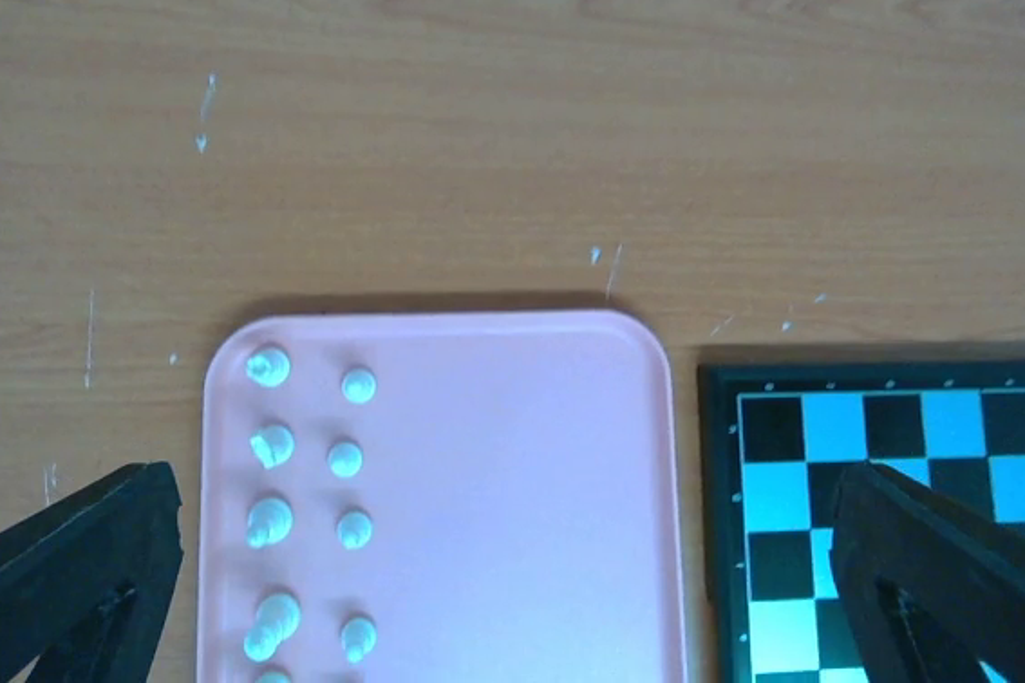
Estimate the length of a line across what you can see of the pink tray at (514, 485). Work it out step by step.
True size ~ 22.4 cm
Edges: (203, 496), (675, 496)
Size in pixels = 675 - 203 = 472 px
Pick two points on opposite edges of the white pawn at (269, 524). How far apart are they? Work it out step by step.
True size ~ 2.1 cm
Edges: (269, 497), (269, 544)
Size in pixels = 544 - 497 = 47 px
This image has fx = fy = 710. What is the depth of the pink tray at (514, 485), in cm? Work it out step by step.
Distance = focal length * true size / size in pixels = 710 * 22.4 / 472 = 33.7 cm
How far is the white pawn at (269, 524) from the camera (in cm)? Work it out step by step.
Distance = focal length * true size / size in pixels = 710 * 2.1 / 47 = 31.7 cm
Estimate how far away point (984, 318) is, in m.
0.377
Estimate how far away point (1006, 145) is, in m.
0.394
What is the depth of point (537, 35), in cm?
37.8
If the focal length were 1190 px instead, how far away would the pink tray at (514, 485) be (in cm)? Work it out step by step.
Distance = focal length * true size / size in pixels = 1190 * 22.4 / 472 = 56.5 cm
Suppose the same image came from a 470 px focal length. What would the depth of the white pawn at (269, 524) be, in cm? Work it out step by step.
Distance = focal length * true size / size in pixels = 470 * 2.1 / 47 = 21.0 cm
